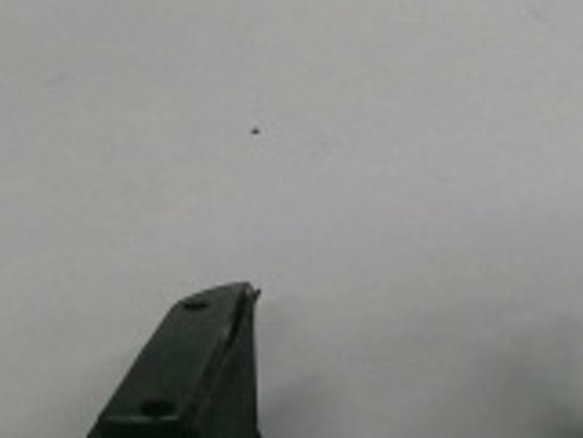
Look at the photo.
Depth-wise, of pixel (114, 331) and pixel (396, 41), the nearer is pixel (114, 331).
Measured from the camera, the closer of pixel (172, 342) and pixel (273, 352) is pixel (172, 342).
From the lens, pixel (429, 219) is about 13 cm away.
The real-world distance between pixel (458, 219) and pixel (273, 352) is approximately 4 cm.
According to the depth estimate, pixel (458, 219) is 13 cm from the camera.
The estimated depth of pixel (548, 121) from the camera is 14 cm.
